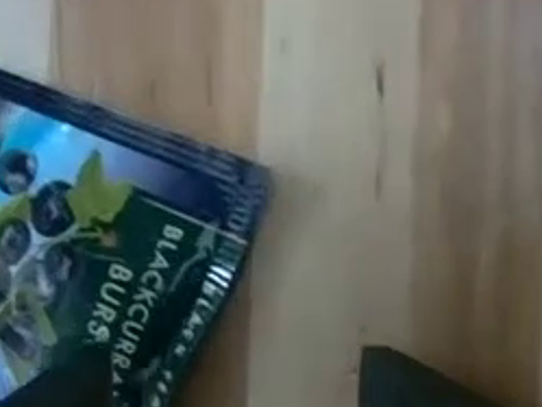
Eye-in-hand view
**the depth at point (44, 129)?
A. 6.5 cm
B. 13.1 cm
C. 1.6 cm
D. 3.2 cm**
B

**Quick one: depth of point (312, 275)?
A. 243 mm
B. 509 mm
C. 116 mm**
C

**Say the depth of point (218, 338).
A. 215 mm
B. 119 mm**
B

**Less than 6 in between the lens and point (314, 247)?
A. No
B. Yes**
B

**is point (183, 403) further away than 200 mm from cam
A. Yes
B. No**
B

